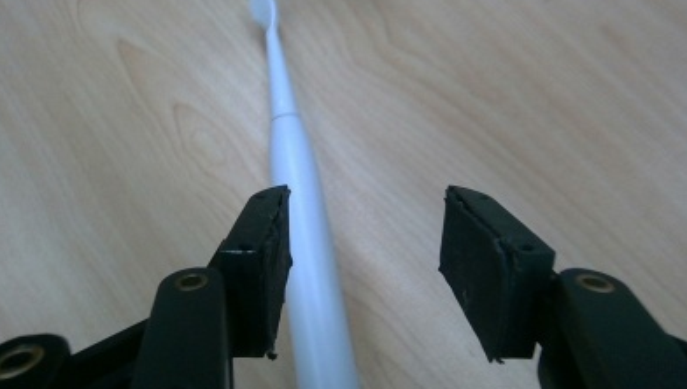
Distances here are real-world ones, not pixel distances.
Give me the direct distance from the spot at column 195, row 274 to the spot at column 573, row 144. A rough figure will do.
~21 centimetres
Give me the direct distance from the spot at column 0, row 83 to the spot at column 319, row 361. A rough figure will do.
~23 centimetres
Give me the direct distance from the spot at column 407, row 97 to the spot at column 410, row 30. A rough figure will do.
~4 centimetres
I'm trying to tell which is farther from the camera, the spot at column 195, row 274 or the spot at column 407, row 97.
the spot at column 407, row 97
